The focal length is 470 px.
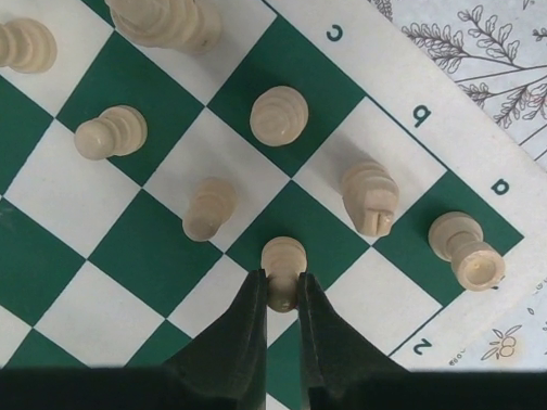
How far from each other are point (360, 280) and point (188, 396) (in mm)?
136

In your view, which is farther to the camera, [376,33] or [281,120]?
[376,33]

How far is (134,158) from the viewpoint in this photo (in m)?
0.16

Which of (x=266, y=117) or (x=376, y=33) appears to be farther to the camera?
(x=376, y=33)

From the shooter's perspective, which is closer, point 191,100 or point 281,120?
point 281,120

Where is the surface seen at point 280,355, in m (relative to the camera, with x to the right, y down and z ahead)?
(0.003, 0.058, 0.179)

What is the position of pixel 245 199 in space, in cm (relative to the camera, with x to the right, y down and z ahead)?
(-0.9, -0.2, 16.3)

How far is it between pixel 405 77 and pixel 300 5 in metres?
0.04

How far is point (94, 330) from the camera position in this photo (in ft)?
0.60

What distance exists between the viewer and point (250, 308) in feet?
0.35

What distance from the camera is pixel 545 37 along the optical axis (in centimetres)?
14.1

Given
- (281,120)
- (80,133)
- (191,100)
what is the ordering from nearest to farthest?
(281,120) < (80,133) < (191,100)

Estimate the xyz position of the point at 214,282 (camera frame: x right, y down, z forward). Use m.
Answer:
(-0.022, 0.029, 0.173)

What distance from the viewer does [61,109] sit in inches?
6.32

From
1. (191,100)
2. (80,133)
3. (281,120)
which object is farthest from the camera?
(191,100)

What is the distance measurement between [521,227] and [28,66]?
0.17m

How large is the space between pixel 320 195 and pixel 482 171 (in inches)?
2.15

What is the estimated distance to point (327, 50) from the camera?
147mm

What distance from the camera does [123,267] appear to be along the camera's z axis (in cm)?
17.5

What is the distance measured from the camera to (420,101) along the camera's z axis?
0.488ft

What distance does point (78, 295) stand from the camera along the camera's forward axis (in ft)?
0.59

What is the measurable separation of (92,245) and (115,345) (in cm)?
4.2
